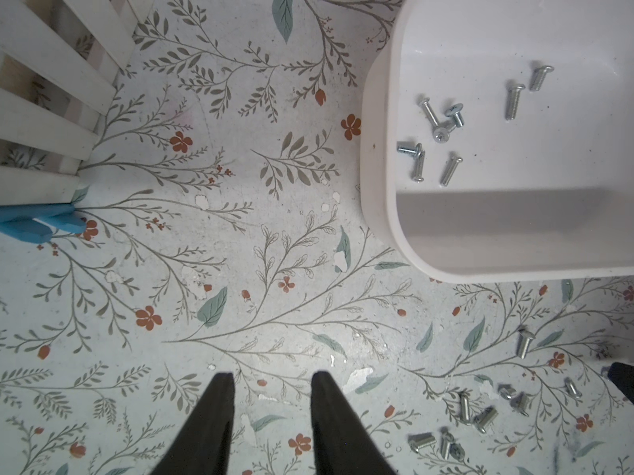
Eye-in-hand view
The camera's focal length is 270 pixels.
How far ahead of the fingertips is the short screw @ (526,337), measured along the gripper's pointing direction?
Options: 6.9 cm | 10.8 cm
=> 10.8 cm
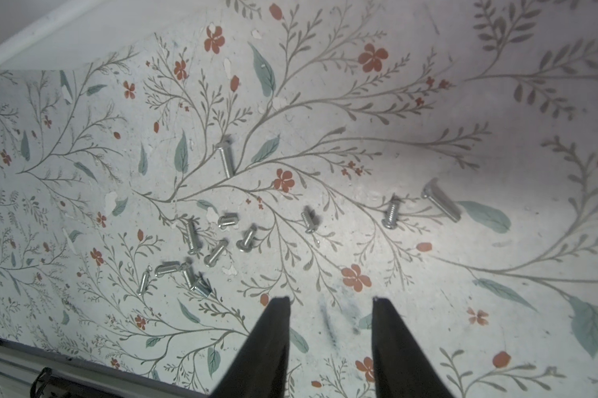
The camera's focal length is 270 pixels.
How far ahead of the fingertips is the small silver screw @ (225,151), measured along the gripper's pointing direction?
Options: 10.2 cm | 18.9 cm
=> 10.2 cm
